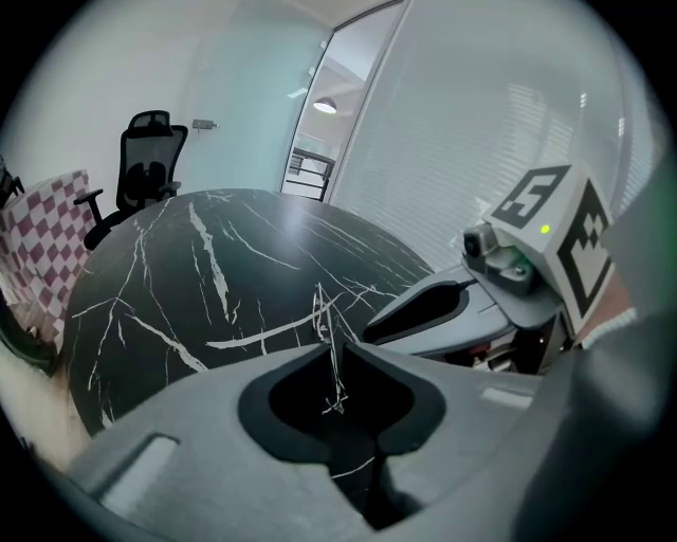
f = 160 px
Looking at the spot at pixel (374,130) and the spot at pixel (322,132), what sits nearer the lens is the spot at pixel (374,130).
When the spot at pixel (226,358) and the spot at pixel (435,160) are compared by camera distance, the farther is the spot at pixel (435,160).
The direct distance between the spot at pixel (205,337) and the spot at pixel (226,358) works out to 3.2 cm.
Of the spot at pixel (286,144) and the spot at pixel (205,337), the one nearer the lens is the spot at pixel (205,337).
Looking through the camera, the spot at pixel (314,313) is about 19.6 cm away.
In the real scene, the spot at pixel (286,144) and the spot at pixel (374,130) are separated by 115.4 cm, point to point.
